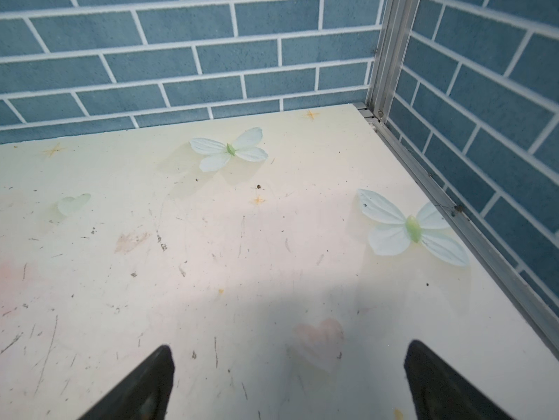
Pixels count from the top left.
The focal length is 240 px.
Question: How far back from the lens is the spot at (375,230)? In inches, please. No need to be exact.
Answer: 9 inches

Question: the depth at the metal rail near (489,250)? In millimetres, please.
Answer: 226 millimetres

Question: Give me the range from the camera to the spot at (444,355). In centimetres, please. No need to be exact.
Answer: 16 centimetres

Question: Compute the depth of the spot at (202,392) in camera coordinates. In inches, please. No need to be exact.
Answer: 6 inches

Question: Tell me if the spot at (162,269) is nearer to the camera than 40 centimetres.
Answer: Yes

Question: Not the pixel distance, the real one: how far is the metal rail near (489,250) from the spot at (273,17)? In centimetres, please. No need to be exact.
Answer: 38 centimetres

